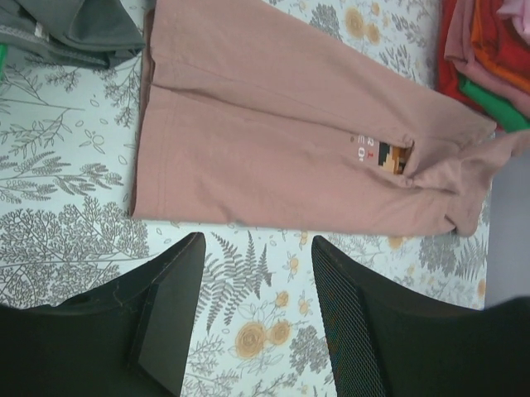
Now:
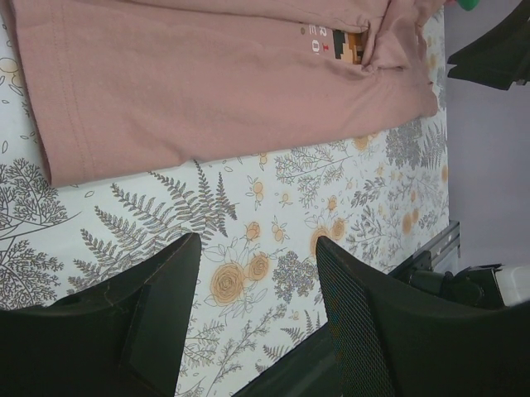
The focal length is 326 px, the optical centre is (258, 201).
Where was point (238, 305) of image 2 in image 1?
[254, 362]
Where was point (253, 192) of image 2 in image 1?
[289, 266]
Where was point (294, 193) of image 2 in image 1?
hidden
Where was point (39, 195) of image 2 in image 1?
[135, 235]
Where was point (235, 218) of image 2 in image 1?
[270, 285]
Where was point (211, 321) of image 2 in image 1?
[229, 370]
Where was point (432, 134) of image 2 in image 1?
[471, 246]
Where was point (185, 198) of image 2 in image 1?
[233, 259]
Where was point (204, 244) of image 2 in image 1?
[239, 300]
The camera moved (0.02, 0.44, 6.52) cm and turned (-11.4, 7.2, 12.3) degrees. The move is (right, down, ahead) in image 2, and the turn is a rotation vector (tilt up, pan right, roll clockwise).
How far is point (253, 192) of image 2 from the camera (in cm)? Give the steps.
In image 1: (289, 266)
Lens distortion: small
Corrected for the turn = (289, 266) rotated by (11.4, -7.2, -12.3) degrees = (254, 197)
Disparity in y = 197 − 192 = 5 px, too small to triangulate
Depth by eye ≈ 32.6 cm
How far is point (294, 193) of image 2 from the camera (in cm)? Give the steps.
In image 1: hidden, so can't triangulate
Depth by eye ≈ 36.8 cm
